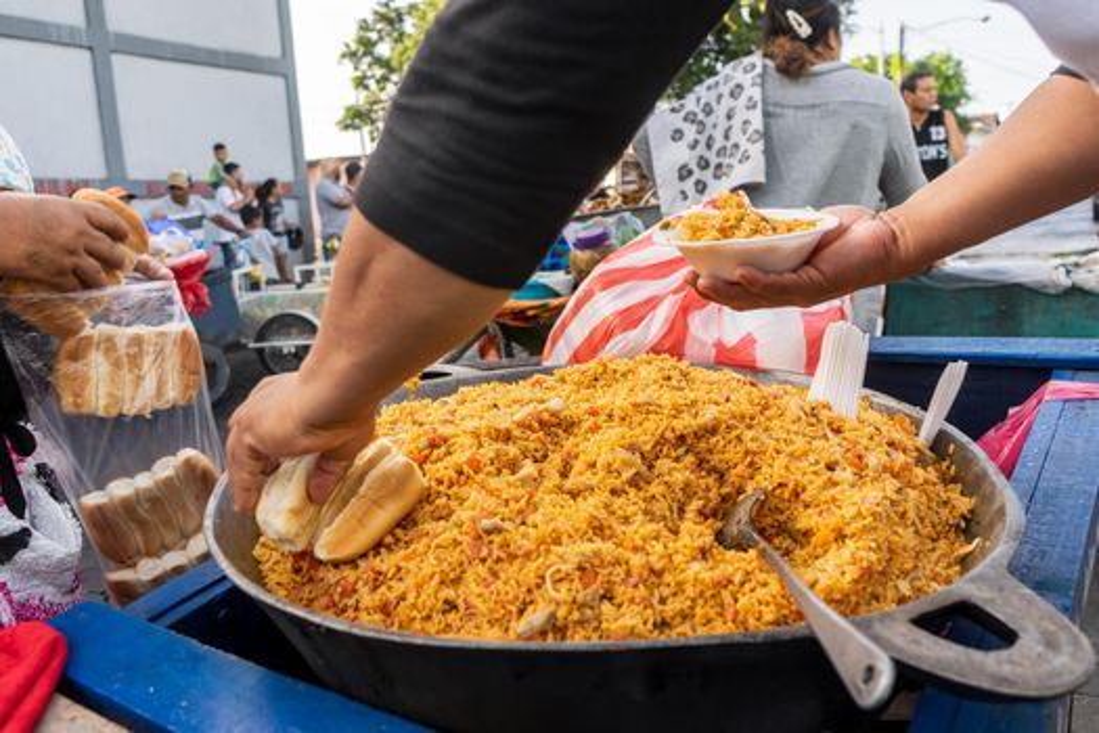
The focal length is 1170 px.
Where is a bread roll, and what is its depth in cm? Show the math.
Position in the image: (371, 509)
Edges: (323, 560), (415, 465)
Apparent span = sqrt((415 - 323)**2 + (560 - 465)**2) = 132 px
True span ~ 11.4 cm
Depth = focal length * true span / apparent span = 1170 * 11.4 / 132 = 101.0 cm
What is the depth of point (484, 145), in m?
0.757
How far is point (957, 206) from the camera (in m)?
1.169
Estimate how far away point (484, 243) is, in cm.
77.3
